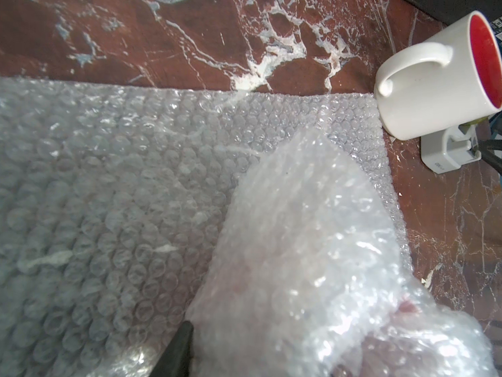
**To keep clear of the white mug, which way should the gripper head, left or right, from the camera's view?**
left

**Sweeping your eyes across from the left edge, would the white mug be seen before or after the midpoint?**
after

